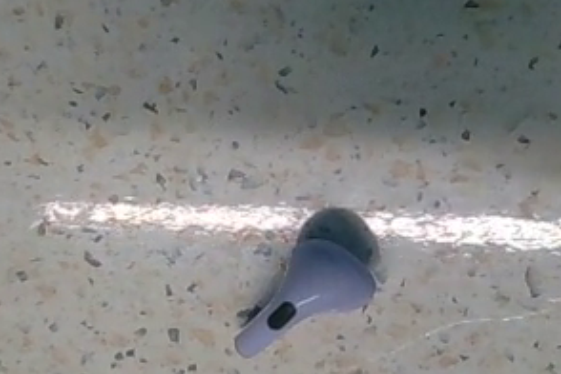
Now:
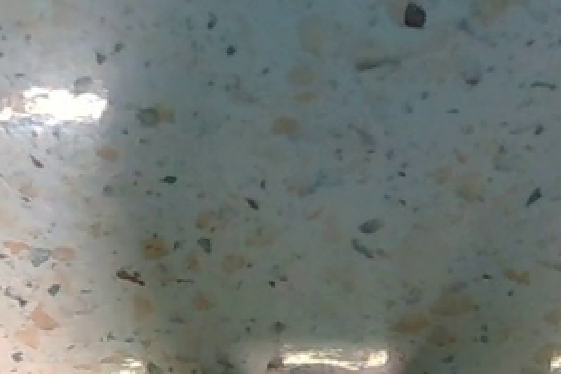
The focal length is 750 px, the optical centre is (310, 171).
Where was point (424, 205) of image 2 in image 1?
[313, 56]
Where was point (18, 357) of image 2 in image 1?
[80, 168]
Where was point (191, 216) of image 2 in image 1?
[186, 64]
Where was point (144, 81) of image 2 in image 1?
out of view
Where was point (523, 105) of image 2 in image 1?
out of view
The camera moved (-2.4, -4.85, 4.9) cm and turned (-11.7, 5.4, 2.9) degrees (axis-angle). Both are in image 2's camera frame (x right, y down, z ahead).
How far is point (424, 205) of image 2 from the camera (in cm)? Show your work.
Match in image 1: (313, 56)
Lens distortion: small
With the camera's turn undone = (313, 56) rotated by (11.7, -5.4, -2.9) degrees = (230, -107)
Disparity in y = -107 − 205 = -312 px
Pixels from centre = -107 − 171 = -278 px
Depth = (focal length × move down − pixels from centre × move ahead) / disparity = (750 × (-4.85) − (-278) × 4.9) / (-312) = (-3637.5 − (-1362.2)) / (-312) = -2275.3 / (-312) = 7.3 cm
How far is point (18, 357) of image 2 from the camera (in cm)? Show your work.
Match in image 1: (80, 168)
Lens distortion: small
With the camera's turn undone = (80, 168) rotated by (11.7, -5.4, -2.9) degrees = (-10, 24)
Disparity in y = 24 − 357 = -333 px
Pixels from centre = 24 − 171 = -147 px
Depth = (focal length × move down − pixels from centre × move ahead) / disparity = (750 × (-4.85) − (-147) × 4.9) / (-333) = (-3637.5 − (-720.3)) / (-333) = -2917.2 / (-333) = 8.8 cm
